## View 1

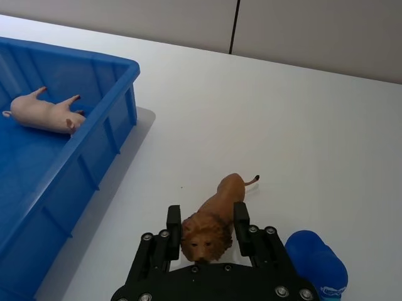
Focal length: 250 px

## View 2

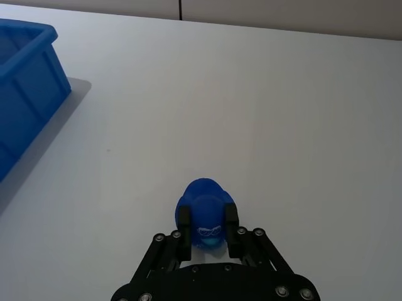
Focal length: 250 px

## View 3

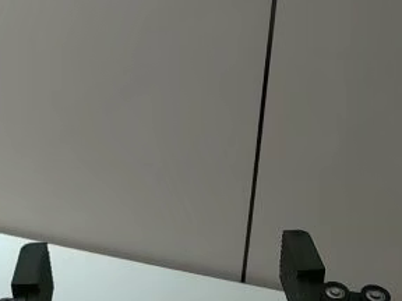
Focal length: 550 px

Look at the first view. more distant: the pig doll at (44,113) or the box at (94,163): pig doll
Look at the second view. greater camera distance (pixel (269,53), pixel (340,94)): pixel (269,53)
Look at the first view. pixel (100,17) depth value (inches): 17.3
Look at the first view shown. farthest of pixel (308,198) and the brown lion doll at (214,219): pixel (308,198)
